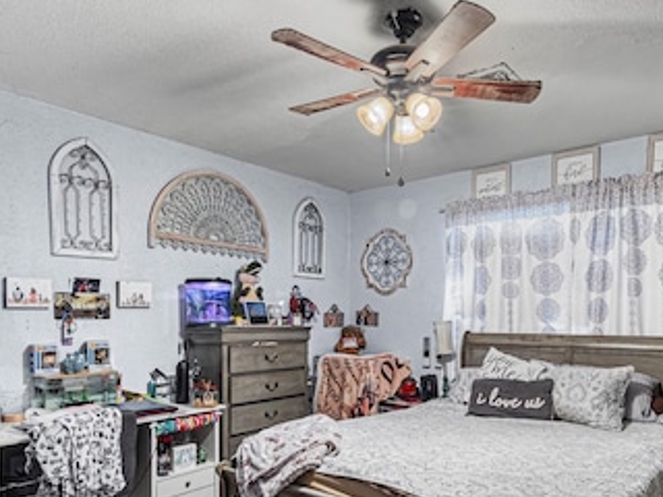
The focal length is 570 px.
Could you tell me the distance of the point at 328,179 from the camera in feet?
16.4

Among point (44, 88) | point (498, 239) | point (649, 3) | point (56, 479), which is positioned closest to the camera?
point (649, 3)

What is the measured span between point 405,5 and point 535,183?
7.70ft

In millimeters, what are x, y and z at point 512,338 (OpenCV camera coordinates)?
(1339, 669, 4061)

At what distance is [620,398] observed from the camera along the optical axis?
122 inches

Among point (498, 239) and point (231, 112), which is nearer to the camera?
point (231, 112)

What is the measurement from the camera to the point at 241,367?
391 centimetres

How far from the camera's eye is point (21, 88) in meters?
3.26

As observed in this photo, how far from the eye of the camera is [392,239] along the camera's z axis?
5.05m

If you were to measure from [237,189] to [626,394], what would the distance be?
10.0ft

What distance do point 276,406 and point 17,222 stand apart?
2.01 metres

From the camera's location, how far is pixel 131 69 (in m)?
2.97

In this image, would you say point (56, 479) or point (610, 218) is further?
point (610, 218)

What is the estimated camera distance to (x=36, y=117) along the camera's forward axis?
3.44 meters

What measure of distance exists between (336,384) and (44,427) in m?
2.33

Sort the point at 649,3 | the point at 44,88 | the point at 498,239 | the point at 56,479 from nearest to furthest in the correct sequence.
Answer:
the point at 649,3
the point at 56,479
the point at 44,88
the point at 498,239

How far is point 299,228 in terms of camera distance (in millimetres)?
4935

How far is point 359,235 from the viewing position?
5340 millimetres

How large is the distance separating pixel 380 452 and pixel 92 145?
99.0 inches

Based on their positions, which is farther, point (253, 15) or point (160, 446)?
point (160, 446)

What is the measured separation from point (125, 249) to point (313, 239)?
1.72 meters

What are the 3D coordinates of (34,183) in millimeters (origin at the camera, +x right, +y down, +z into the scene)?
(-1648, -343, 3425)

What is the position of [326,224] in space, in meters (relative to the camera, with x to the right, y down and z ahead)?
(-0.02, -0.19, 5.19)
